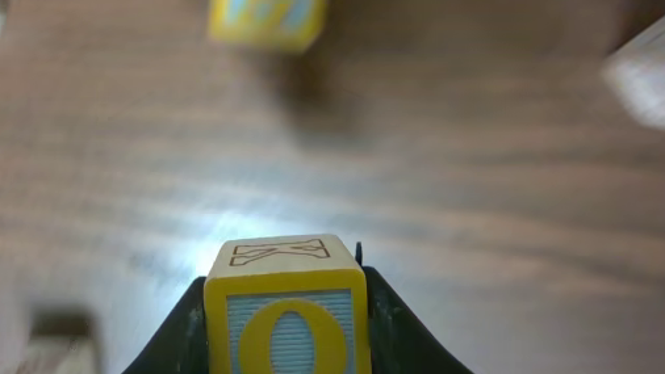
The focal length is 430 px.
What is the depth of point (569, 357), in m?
0.172
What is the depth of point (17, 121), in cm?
16.6
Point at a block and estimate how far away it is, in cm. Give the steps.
Location: (287, 286)
Opposite edges: (207, 321), (365, 311)
Size in pixels = √((365 − 207)² + (321 − 311)²) = 158 px
Real size ≈ 2.9 cm
Distance from the camera = focal length × real size / size in pixels = 430 × 2.9 / 158 = 7.9 cm
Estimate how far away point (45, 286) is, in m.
0.181
